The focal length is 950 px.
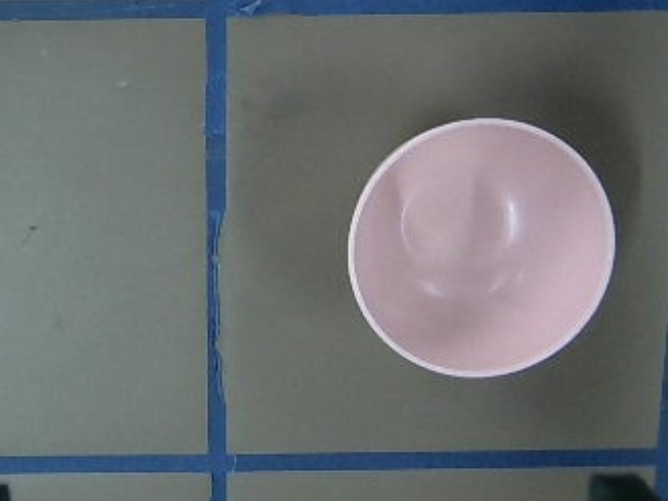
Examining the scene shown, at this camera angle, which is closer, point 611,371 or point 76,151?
point 76,151

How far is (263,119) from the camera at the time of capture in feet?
1.51

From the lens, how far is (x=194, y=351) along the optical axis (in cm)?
48.8

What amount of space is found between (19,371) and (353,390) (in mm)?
173

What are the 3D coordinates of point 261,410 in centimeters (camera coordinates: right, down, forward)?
(-3.8, 8.3, 50.0)

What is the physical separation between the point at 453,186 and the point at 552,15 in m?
0.10

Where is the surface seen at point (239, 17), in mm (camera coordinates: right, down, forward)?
(-45, -112, 445)

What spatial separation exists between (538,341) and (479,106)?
0.377 feet

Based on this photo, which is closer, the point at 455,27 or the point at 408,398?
the point at 455,27

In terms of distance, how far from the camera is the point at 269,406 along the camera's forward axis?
0.50m

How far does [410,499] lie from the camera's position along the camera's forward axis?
523 millimetres

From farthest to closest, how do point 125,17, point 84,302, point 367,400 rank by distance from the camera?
point 367,400, point 84,302, point 125,17

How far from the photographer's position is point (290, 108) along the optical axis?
0.46 meters

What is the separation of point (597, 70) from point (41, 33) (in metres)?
0.27

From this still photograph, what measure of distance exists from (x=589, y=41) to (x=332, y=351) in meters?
0.20

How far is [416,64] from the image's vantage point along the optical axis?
0.46 meters

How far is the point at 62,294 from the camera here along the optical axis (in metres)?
0.47

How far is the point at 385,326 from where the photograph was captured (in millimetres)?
445

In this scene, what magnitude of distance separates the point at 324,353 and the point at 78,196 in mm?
149

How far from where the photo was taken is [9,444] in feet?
1.61

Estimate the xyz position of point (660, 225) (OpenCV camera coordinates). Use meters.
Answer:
(0.163, -0.014, 0.498)

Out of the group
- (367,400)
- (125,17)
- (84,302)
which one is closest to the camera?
(125,17)

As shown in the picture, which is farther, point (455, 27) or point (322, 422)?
point (322, 422)
